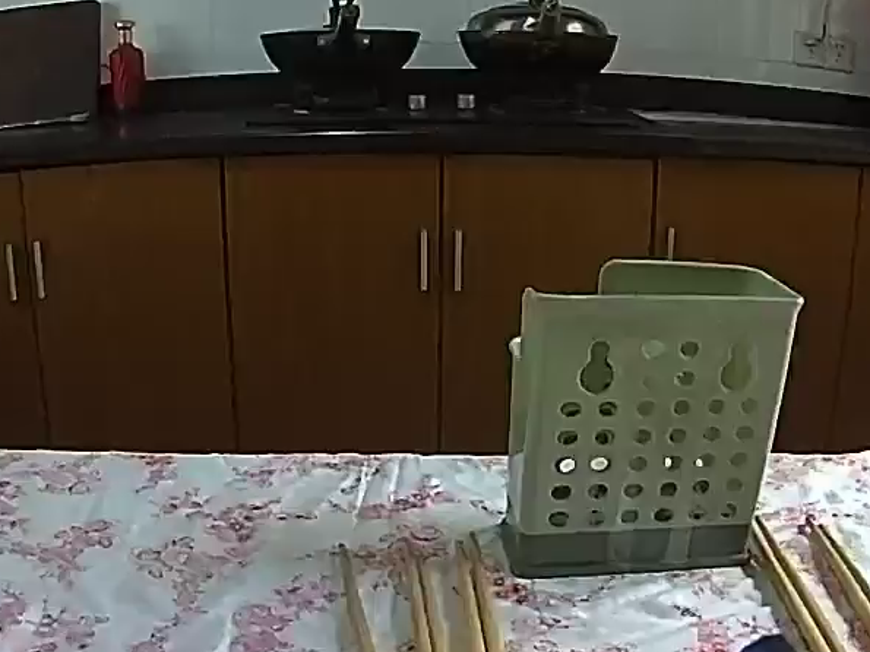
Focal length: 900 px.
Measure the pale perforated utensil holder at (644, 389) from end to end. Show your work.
Actual size ≈ 15.7 cm
Endpoints: (641, 571), (661, 261)
Apparent size = √((661 - 641)² + (571 - 261)²) = 311 px
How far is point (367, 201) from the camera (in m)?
1.520
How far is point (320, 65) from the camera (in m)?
1.627
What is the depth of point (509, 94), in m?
1.712
